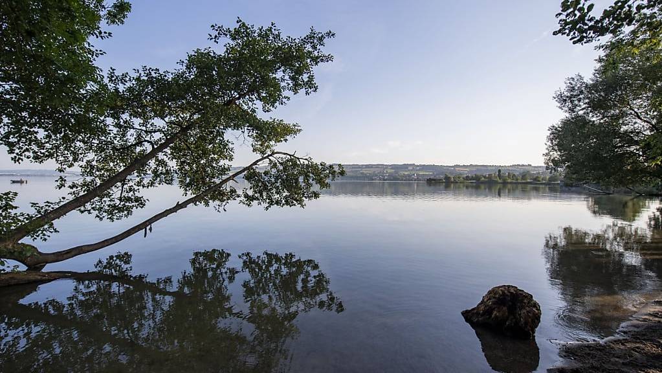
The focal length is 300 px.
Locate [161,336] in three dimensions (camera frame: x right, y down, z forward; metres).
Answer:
(-5.57, 4.93, 9.95)

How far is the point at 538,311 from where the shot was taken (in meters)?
10.4

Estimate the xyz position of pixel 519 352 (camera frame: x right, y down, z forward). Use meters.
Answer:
(5.63, 4.94, 9.02)

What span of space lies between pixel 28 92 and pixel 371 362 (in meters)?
14.0

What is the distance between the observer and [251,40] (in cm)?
1608

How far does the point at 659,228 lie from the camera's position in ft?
111

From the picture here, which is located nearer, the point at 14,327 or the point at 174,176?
the point at 14,327

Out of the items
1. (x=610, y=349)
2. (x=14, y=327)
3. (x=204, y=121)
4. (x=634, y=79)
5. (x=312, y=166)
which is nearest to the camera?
(x=610, y=349)

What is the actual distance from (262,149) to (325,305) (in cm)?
1171

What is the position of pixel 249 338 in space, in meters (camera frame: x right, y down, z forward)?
(-2.67, 4.98, 9.93)

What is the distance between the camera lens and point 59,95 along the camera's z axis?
9.16m

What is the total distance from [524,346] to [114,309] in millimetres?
14885

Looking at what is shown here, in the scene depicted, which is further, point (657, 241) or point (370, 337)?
point (657, 241)

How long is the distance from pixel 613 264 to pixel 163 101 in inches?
1114

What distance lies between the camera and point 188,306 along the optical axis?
1248 cm

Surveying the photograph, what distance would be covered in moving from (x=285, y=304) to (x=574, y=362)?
980cm

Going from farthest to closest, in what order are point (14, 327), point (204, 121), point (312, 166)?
point (312, 166), point (204, 121), point (14, 327)

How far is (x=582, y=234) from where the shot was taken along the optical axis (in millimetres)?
30938

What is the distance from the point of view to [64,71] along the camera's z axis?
951 cm

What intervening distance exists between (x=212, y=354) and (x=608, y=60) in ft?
53.3

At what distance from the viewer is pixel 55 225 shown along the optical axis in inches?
1310

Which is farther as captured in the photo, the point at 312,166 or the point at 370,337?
the point at 312,166

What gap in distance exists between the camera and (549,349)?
9.16 m
